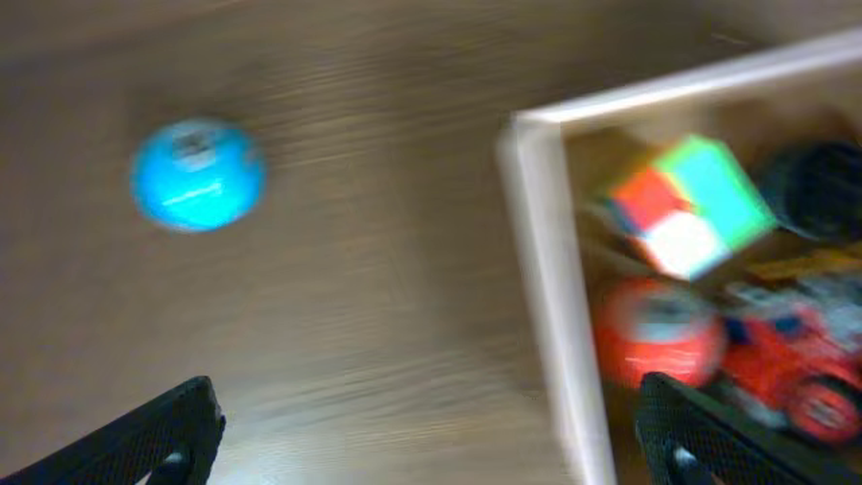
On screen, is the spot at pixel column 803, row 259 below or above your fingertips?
above
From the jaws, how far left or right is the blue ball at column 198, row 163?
left by 0.122 m
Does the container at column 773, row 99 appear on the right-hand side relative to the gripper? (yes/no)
yes
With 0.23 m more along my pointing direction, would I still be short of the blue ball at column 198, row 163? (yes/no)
no
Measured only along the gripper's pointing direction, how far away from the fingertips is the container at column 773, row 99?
about 0.186 m
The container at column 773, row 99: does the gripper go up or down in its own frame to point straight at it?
up
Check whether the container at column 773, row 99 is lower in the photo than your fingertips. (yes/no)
no
